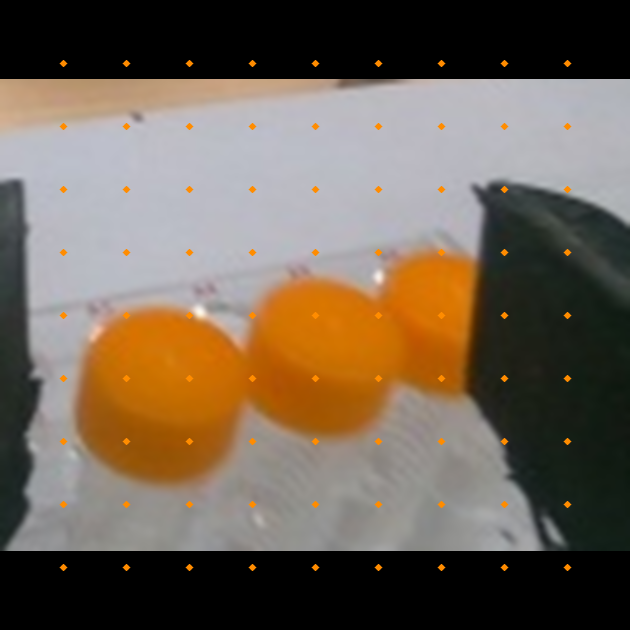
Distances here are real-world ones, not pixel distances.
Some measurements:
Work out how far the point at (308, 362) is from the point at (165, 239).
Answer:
21.7 centimeters.
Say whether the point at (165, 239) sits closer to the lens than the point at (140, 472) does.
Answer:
No.
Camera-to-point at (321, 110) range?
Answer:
43.6 centimeters.
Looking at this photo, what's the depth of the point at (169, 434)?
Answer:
12.3 centimeters.
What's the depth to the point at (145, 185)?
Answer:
36.2 centimeters.
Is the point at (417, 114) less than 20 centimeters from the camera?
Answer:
No.
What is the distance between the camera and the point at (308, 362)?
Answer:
13.5 centimeters.
